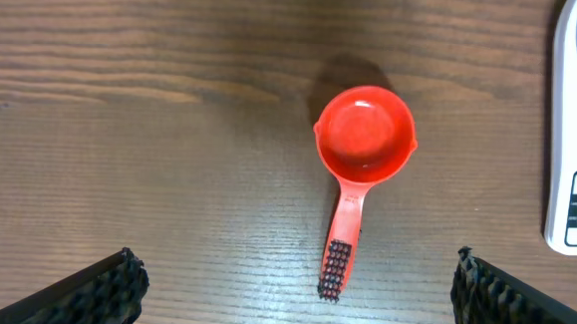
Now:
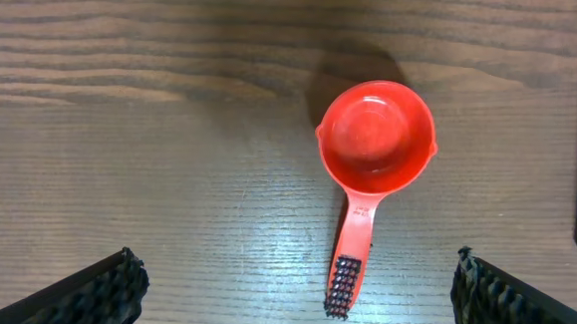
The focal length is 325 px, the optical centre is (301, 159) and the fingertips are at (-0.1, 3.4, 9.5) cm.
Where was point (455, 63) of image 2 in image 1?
[435, 76]
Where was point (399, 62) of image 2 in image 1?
[386, 74]
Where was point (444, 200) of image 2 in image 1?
[427, 195]
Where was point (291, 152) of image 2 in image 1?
[292, 149]
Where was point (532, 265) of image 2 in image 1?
[506, 256]
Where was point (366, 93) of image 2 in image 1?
[356, 96]
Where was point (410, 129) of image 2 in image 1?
[394, 128]
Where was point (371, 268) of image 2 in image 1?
[360, 255]
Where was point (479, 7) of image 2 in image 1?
[454, 30]
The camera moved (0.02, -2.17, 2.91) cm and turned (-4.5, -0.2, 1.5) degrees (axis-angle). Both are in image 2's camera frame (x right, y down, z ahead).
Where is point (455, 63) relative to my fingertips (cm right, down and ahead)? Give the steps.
Same point in image 1: (435, 76)
Lens distortion: small
Without the rotation = (435, 76) rotated by (4.5, 0.2, -1.5) degrees = (437, 44)
Shift in y = 44 - 63 = -19 px
Pixels from centre = 44 - 159 = -115 px
Depth = (focal length · move down - pixels from centre · move ahead) / shift = (325 · (-2.17) - (-115) · 2.91) / (-19) = (-705.25 - (-334.65)) / (-19) = -370.6 / (-19) = 19.5 cm
Right of the camera = (x - centre x) · depth / focal length = (455 - 301) · 19.5 / 325 = 9.2 cm
Down from the camera = (y - centre y) · depth / focal length = (63 - 159) · 19.5 / 325 = -5.8 cm
Offset = (right, down, depth) - fingertips = (9.2, -5.8, 19.5) - (-0.1, 3.4, 9.5) = (9.3, -9.2, 10.0) cm
Would the fingertips close on that exact spot? no
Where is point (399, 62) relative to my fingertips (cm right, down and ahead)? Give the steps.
Same point in image 1: (386, 74)
Lens distortion: small
Without the rotation = (386, 74) rotated by (4.5, 0.2, -1.5) degrees = (387, 44)
Shift in y = 44 - 62 = -18 px
Pixels from centre = 44 - 159 = -115 px
Depth = (focal length · move down - pixels from centre · move ahead) / shift = (325 · (-2.17) - (-115) · 2.91) / (-18) = (-705.25 - (-334.65)) / (-18) = -370.6 / (-18) = 20.6 cm
Right of the camera = (x - centre x) · depth / focal length = (399 - 301) · 20.6 / 325 = 6.2 cm
Down from the camera = (y - centre y) · depth / focal length = (62 - 159) · 20.6 / 325 = -6.1 cm
Offset = (right, down, depth) - fingertips = (6.2, -6.1, 20.6) - (-0.1, 3.4, 9.5) = (6.3, -9.5, 11.1) cm
Would the fingertips close on that exact spot? no
